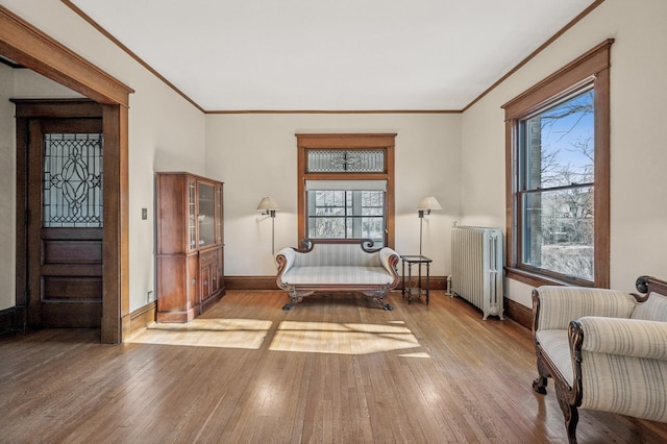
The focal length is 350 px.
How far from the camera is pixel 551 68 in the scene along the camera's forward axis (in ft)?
10.8

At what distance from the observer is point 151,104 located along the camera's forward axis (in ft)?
13.0

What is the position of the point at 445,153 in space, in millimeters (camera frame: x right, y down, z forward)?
(1789, -1090, 5512)

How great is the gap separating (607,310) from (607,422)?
65 cm

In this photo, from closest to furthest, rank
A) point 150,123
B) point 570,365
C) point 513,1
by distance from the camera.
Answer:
point 570,365 < point 513,1 < point 150,123

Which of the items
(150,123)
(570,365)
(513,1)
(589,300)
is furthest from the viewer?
(150,123)

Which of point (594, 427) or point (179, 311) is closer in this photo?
point (594, 427)

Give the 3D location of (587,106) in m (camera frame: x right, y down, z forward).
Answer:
(2.18, -0.99, 2.97)

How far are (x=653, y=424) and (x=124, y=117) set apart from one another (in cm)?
475

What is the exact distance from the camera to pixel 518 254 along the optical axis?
4012 mm

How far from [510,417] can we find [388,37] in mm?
3143

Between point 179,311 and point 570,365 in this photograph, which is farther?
point 179,311

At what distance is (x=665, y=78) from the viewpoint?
216 cm

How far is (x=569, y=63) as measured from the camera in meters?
3.00

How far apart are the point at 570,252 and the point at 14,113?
19.0 ft

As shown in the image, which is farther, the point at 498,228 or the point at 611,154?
the point at 498,228

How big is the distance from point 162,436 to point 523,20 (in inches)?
158

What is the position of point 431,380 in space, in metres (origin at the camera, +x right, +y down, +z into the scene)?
(0.72, 1.17, 2.54)

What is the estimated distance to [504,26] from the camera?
3025mm

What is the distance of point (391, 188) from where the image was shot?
549cm

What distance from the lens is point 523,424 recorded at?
2.01 m

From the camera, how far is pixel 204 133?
552cm

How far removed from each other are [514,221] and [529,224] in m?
0.17
